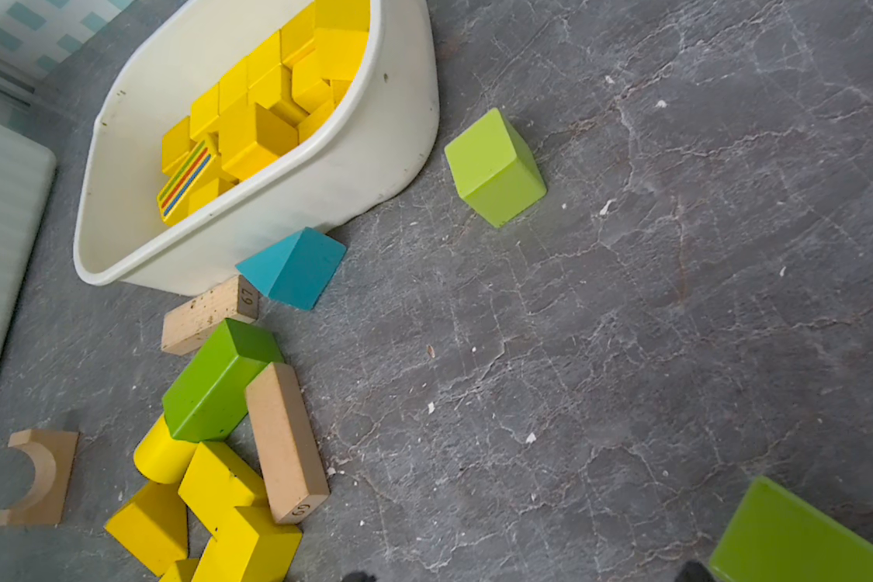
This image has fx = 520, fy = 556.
Does the green bar located at column 205, row 406 measure less than 5 cm from side to side?
Yes.
depth of the green bar located at column 205, row 406
(in centimeters) Answer in a sentence.
The distance between the lens and the green bar located at column 205, row 406 is 28.0 cm.
